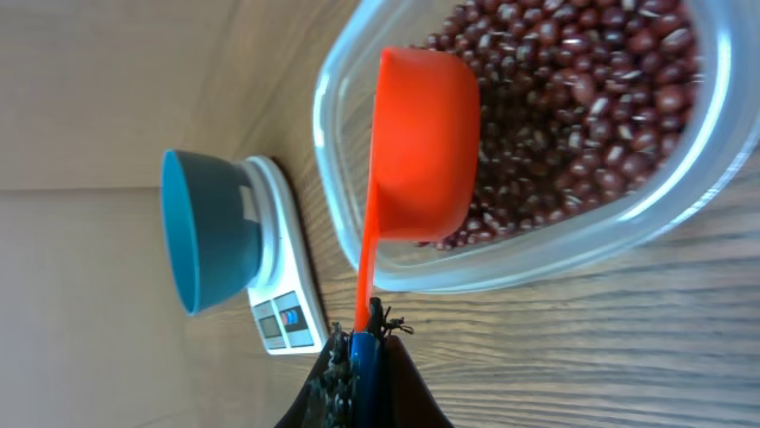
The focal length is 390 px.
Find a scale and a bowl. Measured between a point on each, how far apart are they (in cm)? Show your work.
Scale: at (283, 297), depth ≈ 39.5 cm
Bowl: at (388, 23), depth ≈ 15.6 cm
Gap in the image plane ≈ 19.3 cm
Depth gap = 39.5 − 15.6 = 23.9 cm
Straight-line distance = √(gap in the image plane² + depth gap²) = √(19.3² + 23.9²) = 30.7 cm
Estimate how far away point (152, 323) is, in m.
1.023
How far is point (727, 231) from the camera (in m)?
0.130
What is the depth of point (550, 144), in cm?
13.5
